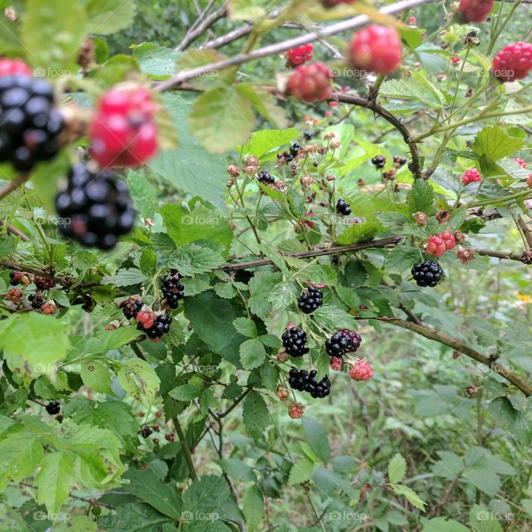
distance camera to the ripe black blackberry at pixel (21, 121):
112 mm.
